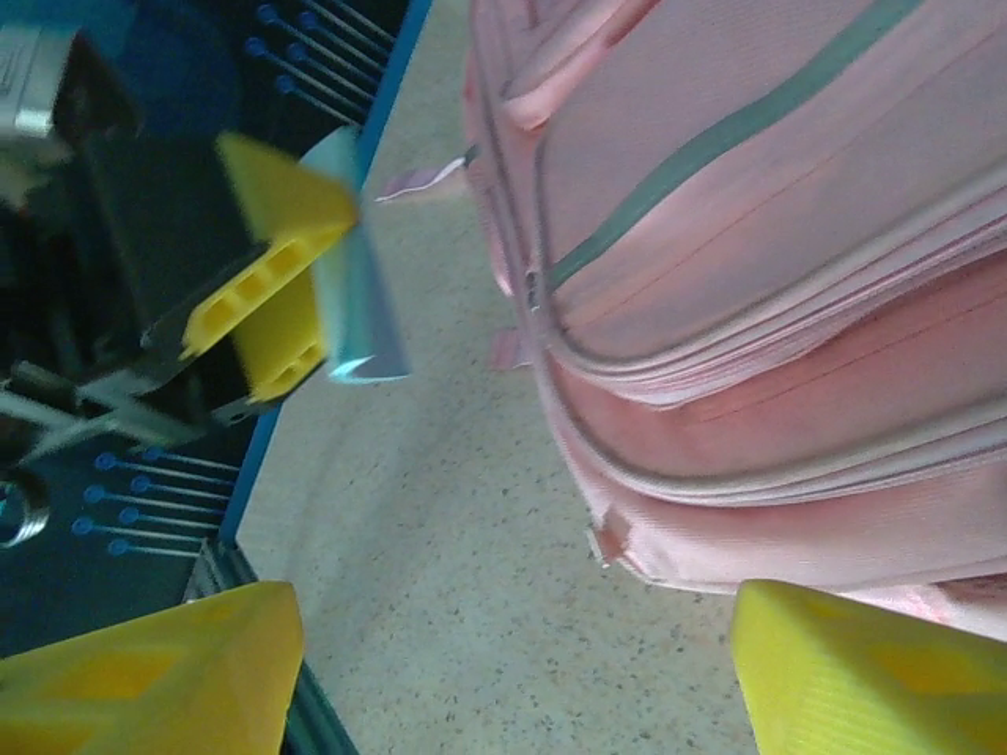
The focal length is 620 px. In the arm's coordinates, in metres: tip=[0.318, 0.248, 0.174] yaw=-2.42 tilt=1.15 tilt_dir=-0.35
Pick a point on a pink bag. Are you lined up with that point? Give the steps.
Pink bag: at (743, 200)
Going straight down, the gripper lands at: (892, 651)
Error right in the picture ≈ 0.029 m, ignoring height (the point only appears left of the landing spot because of the viewpoint)
Error up in the picture ≈ 0.094 m
Picture right, in the arm's axes = (cos(yaw), sin(yaw)) = (cos(-2.42), sin(-2.42)) = (-0.751, -0.661)
Picture up, in the arm's axes = (-sin(yaw), cos(yaw)) = (0.661, -0.751)
Move = error right × picture right + error up × picture up = 0.029 × (-0.751, -0.661) + 0.094 × (0.661, -0.751) = (0.040, -0.090) m
Goal = tip + move = (0.318, 0.248) + (0.040, -0.090) = (0.358, 0.158) m
Distance to move = √(0.040² + (-0.090)²) = 0.098 m
Lined up (within 0.02 m)? 0.098 ≥ 0.02, so no
